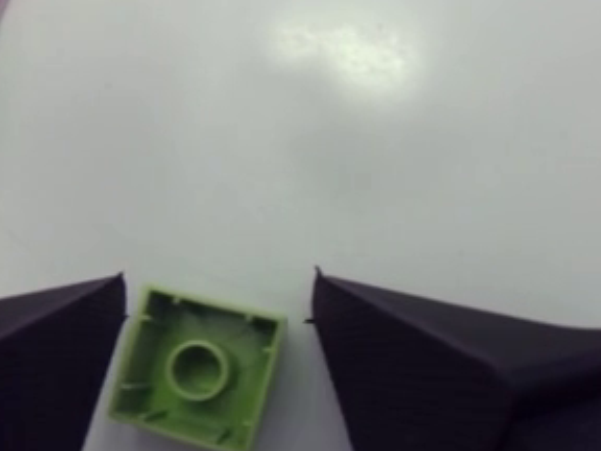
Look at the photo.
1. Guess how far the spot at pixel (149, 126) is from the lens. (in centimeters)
about 13.6 centimeters
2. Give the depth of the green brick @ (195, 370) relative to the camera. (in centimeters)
about 10.5 centimeters
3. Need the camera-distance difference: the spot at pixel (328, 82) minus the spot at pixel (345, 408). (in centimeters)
about 4.6 centimeters
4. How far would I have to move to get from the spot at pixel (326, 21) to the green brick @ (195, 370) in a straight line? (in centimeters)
about 11.4 centimeters
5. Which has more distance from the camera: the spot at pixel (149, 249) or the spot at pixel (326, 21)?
the spot at pixel (326, 21)
